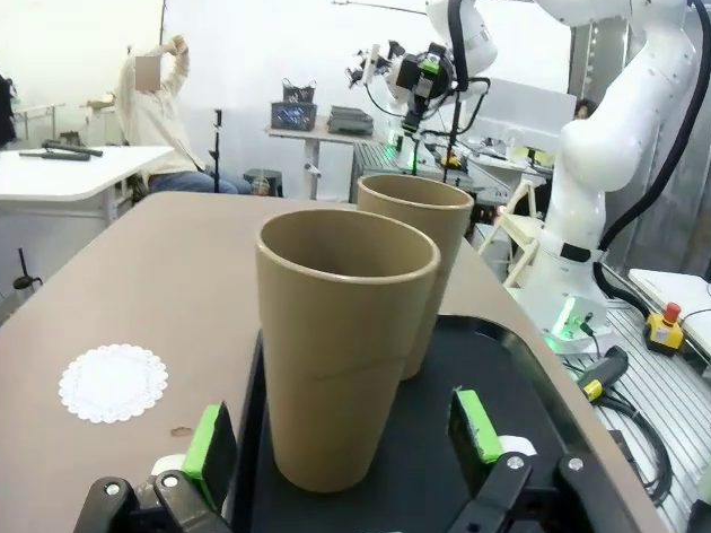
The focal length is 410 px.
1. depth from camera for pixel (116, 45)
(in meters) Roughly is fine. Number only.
3.3
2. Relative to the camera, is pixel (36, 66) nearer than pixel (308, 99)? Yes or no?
No
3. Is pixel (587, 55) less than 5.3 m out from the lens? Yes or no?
Yes
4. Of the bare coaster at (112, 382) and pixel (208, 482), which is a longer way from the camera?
bare coaster at (112, 382)
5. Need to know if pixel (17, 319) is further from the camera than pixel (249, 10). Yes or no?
No
